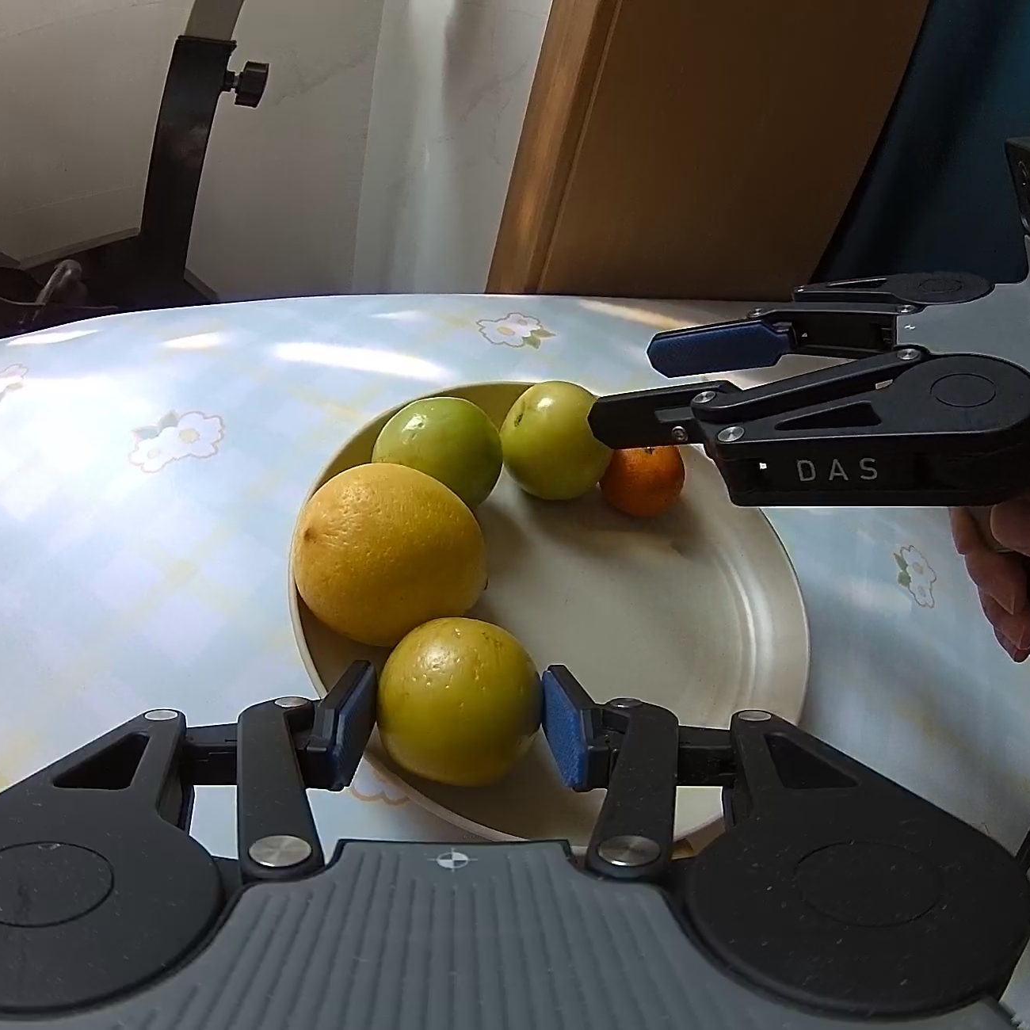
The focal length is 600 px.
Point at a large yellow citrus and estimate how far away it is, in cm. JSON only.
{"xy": [385, 556], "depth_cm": 16.2}
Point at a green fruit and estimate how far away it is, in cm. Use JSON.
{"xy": [440, 451], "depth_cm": 20.4}
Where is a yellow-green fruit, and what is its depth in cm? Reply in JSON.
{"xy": [456, 700], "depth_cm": 14.2}
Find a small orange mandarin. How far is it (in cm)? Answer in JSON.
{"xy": [642, 481], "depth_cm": 23.7}
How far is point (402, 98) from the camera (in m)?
0.59
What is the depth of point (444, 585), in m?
0.17
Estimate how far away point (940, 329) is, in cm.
13.3
